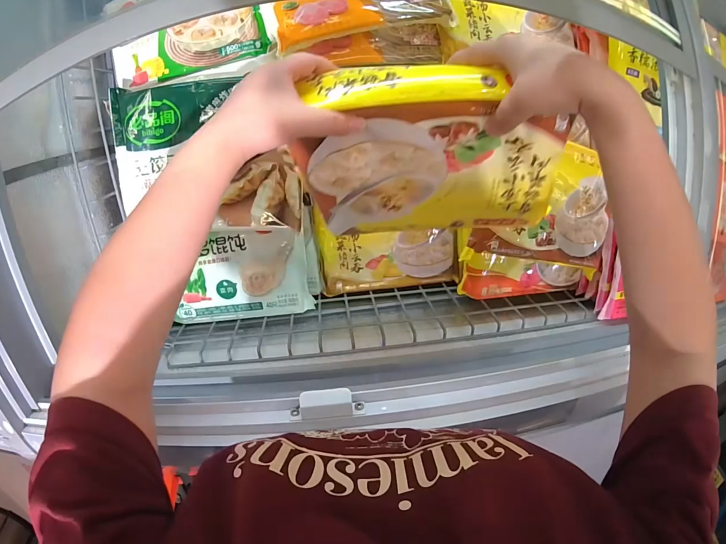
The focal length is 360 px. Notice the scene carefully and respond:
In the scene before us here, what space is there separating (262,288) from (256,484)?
38.5cm

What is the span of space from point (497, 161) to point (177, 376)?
0.49 m

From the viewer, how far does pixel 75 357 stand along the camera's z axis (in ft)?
0.53

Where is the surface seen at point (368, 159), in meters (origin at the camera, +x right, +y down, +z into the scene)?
(0.006, -0.092, 0.287)

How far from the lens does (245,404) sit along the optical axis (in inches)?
10.51

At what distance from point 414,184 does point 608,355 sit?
0.843 feet

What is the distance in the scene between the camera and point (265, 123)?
0.22 m

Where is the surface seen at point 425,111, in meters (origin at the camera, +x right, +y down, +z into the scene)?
(0.050, -0.118, 0.245)

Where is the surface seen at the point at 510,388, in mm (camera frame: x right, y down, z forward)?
(128, 94, 275)

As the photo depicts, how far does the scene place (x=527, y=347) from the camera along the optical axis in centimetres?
48.0

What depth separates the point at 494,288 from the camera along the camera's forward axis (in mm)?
569

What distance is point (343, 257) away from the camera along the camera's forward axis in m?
0.60

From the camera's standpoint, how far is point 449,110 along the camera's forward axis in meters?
0.24

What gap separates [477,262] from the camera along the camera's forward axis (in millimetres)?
565

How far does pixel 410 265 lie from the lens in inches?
25.20

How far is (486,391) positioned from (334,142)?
0.761 ft
